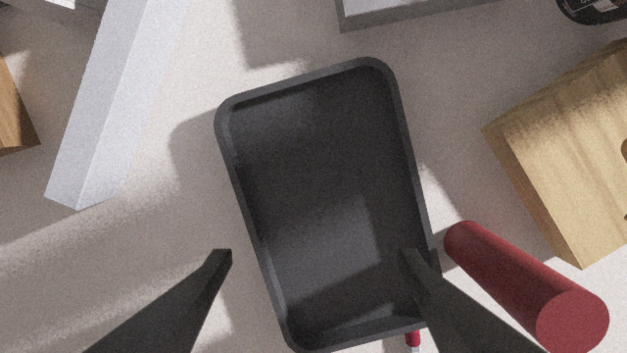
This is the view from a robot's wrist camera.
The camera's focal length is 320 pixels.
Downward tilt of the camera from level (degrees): 80 degrees
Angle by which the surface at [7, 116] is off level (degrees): 90 degrees
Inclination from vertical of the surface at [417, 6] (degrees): 1 degree
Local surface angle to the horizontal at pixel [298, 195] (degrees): 0 degrees
